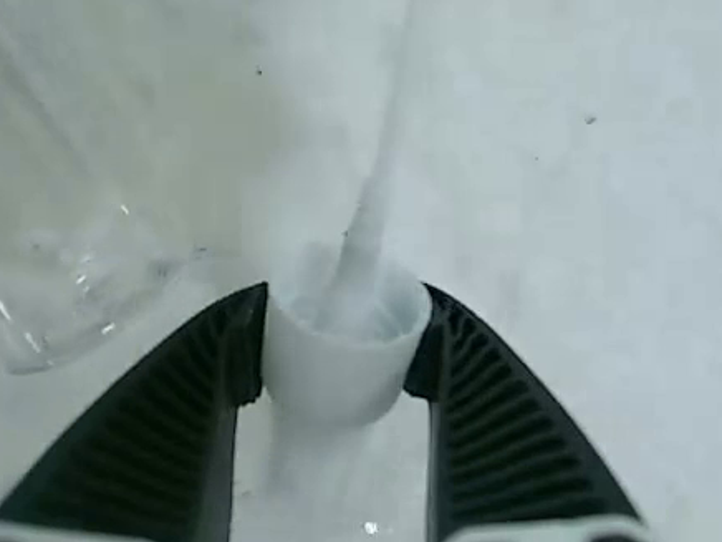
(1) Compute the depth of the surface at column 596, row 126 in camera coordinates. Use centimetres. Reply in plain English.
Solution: The surface at column 596, row 126 has a depth from the camera of 15.0 centimetres.
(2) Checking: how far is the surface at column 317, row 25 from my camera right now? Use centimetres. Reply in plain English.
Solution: The surface at column 317, row 25 is at a depth of 14.0 centimetres.
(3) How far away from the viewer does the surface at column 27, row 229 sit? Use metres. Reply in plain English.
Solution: The surface at column 27, row 229 lies at roughly 0.157 metres from the camera.
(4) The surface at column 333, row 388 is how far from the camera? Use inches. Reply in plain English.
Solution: The distance between the lens and the surface at column 333, row 388 is 5.0 inches.
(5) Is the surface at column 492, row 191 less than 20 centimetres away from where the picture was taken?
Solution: Yes.
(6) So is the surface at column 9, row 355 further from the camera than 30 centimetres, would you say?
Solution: No.
